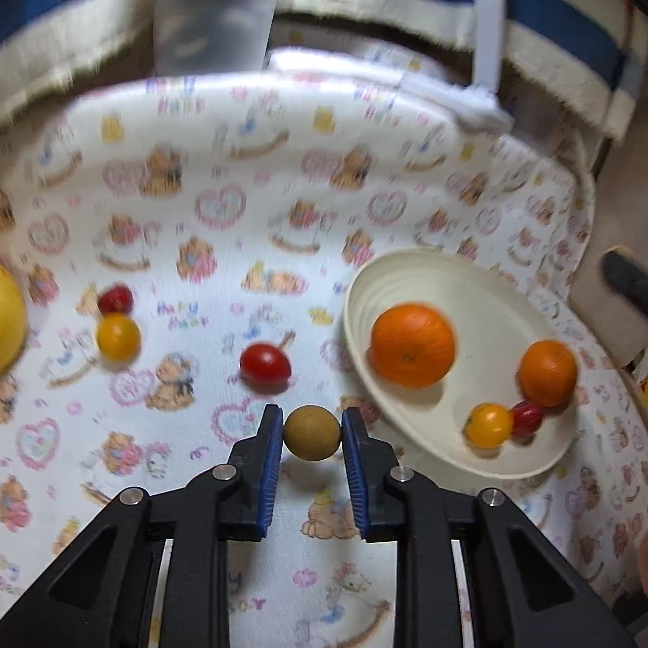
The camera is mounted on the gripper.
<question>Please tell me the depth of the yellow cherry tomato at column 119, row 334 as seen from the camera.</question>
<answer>Approximately 15.3cm.</answer>
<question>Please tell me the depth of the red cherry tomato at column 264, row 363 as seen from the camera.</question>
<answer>Approximately 16.3cm.</answer>
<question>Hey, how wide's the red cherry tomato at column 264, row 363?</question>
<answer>Looks like 2.7cm.</answer>
